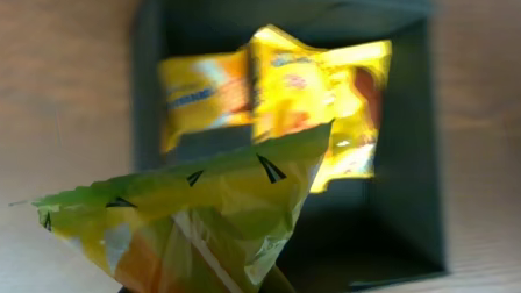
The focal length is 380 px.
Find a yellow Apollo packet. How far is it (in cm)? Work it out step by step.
Location: (205, 79)
Edge pixels: (166, 102), (247, 97)
Size in pixels = √((247 - 166)² + (102 - 97)²) = 81 px
True size ≈ 5.8 cm
Depth = focal length · true size / size in pixels = 380 · 5.8 / 81 = 27.2 cm
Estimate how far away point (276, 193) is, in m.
0.08
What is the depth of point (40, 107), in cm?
25.0
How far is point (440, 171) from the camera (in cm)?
25.8
